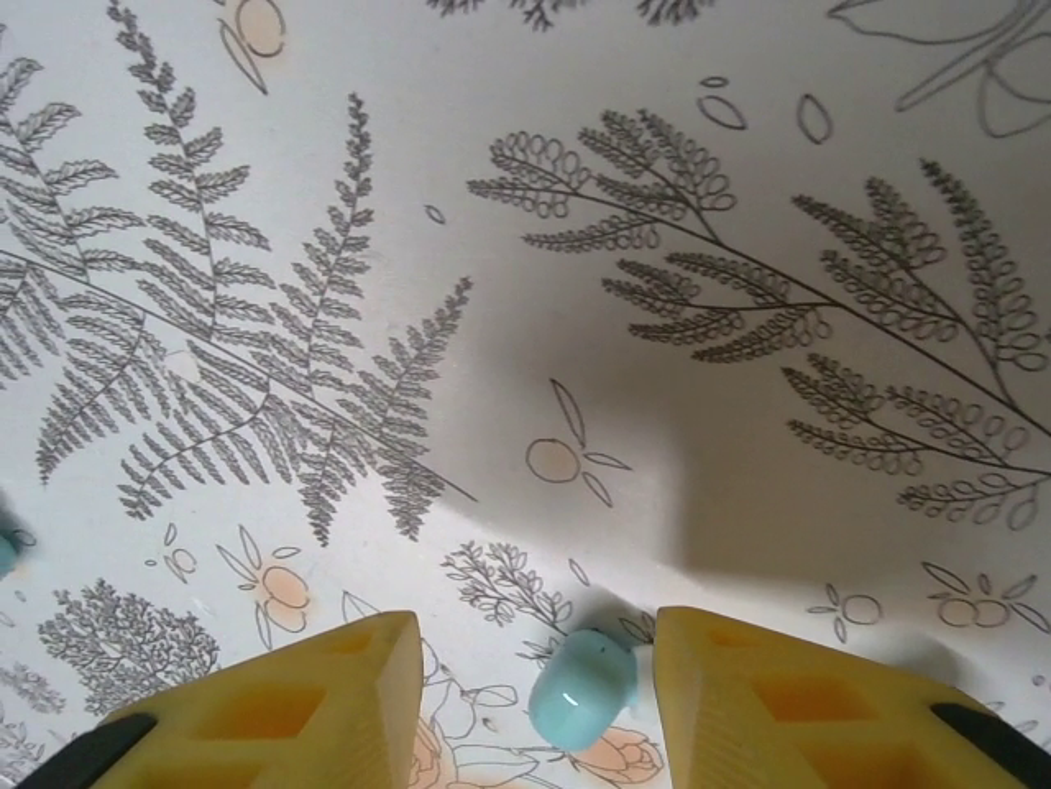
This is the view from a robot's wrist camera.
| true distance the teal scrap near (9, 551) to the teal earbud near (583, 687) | 135 mm |
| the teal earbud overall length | 21 mm |
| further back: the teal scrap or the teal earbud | the teal scrap |
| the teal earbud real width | 14 mm |
